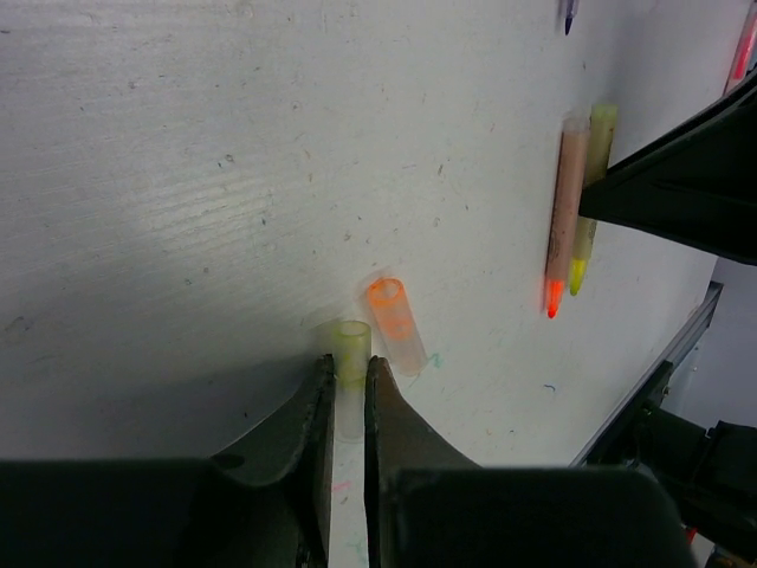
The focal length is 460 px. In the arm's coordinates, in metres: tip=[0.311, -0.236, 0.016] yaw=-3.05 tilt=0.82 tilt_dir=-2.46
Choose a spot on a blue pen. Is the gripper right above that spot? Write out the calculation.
Blue pen: pixel (569, 20)
Spot straight below the gripper: (354, 360)
Gap right in the picture ≈ 0.110 m
Gap up in the picture ≈ 0.105 m
Picture right, in the arm's axes = (cos(yaw), sin(yaw)) = (cos(-3.05), sin(-3.05)) = (-0.996, -0.091)
Picture up, in the arm's axes = (-sin(yaw), cos(yaw)) = (0.091, -0.996)
Move = gap right × picture right + gap up × picture up = 0.110 × (-0.996, -0.091) + 0.105 × (0.091, -0.996) = (-0.100, -0.115) m
Target = tip + move = (0.311, -0.236) + (-0.100, -0.115) = (0.211, -0.351) m
Distance to move = √((-0.100)² + (-0.115)²) = 0.152 m
Lined up (within 0.02 m)? 0.152 ≥ 0.02, so no
